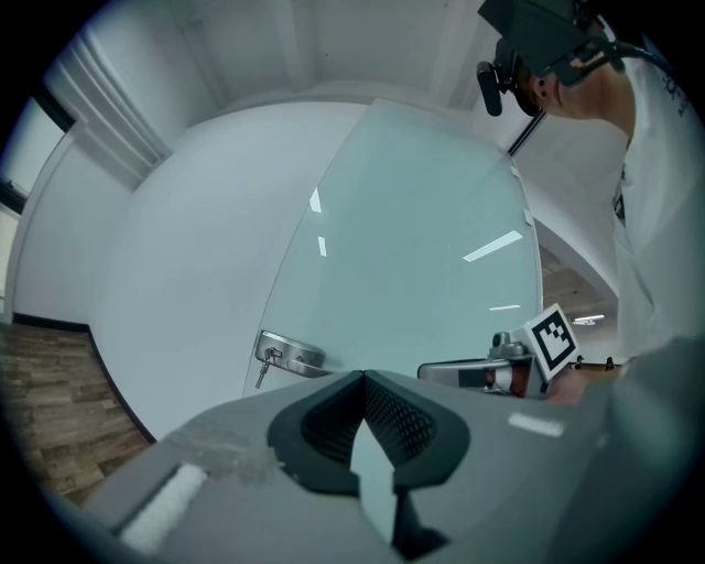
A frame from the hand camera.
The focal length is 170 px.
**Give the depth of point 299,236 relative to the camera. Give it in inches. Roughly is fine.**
18 inches

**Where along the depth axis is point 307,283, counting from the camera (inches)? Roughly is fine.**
17 inches

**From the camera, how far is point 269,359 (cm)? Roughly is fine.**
36 centimeters

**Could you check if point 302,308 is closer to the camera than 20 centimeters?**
no

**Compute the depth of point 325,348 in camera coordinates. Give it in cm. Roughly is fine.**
39 centimeters

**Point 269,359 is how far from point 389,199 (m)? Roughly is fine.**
0.57 meters

